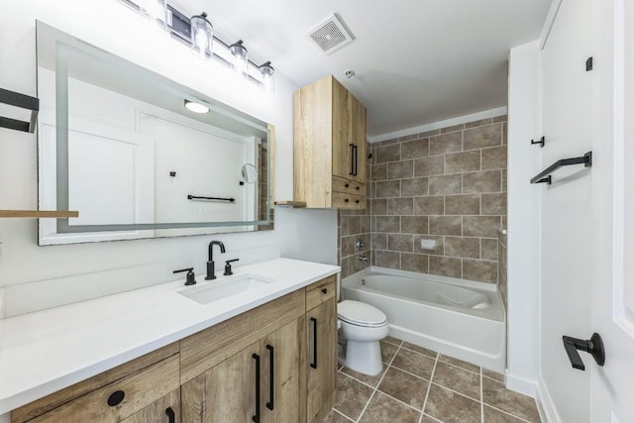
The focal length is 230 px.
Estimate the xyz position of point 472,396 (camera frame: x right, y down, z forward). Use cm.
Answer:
(106, 127, 155)

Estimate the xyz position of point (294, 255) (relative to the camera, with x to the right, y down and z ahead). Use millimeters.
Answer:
(-192, 375, 1953)

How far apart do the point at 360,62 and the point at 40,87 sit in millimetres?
1736

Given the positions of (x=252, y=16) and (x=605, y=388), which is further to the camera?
(x=252, y=16)

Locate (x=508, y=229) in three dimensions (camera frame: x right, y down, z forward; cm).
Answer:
(135, 13, 160)

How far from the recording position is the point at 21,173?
0.81 meters

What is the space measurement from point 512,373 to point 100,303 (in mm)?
2470

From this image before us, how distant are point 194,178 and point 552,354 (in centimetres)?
223

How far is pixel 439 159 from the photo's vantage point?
2.81m

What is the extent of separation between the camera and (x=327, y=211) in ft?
7.82

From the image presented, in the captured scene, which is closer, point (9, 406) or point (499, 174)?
point (9, 406)

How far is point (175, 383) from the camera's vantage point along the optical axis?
0.70 metres

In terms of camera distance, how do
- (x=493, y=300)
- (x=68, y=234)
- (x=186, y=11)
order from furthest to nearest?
(x=493, y=300) > (x=186, y=11) > (x=68, y=234)

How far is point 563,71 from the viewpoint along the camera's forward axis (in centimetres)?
112

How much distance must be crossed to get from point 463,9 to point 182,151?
1.74m

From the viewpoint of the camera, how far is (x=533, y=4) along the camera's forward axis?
124cm

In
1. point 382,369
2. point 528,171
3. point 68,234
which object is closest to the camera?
point 68,234

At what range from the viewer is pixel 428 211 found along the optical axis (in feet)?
9.49

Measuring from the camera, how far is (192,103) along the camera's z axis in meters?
1.29

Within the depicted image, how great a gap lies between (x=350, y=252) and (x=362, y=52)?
6.65 ft

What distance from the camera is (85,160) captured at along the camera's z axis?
3.06 ft

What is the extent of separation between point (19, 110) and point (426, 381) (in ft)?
8.70

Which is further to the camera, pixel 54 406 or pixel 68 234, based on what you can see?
pixel 68 234
